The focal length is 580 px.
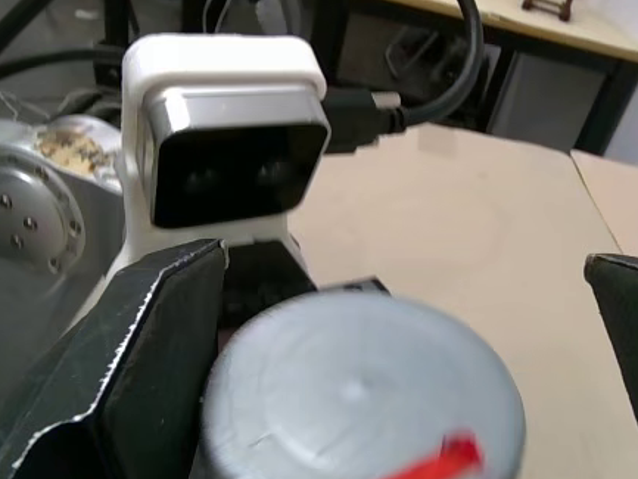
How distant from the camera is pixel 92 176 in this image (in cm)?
24.1

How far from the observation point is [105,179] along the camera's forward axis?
0.241m

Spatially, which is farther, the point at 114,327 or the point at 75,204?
the point at 75,204

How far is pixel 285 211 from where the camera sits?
0.169 m

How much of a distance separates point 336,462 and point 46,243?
0.208 meters

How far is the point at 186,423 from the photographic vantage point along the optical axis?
3.07 inches

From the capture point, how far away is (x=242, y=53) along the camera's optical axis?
5.48 inches

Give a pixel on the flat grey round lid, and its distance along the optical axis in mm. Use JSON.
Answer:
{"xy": [363, 400], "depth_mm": 83}

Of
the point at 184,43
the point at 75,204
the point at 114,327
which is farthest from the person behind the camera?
the point at 75,204

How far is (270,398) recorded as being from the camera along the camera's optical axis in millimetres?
84

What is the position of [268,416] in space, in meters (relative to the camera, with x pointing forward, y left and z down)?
(0.081, 0.007, 0.024)

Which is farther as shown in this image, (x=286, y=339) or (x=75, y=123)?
(x=75, y=123)

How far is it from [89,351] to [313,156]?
9.4 centimetres

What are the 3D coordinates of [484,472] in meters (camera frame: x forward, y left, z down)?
(0.076, -0.022, 0.030)

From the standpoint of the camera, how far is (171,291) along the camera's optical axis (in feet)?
0.251

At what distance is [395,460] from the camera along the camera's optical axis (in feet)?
0.249

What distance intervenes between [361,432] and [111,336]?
0.035m

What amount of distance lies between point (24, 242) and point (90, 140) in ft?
0.164
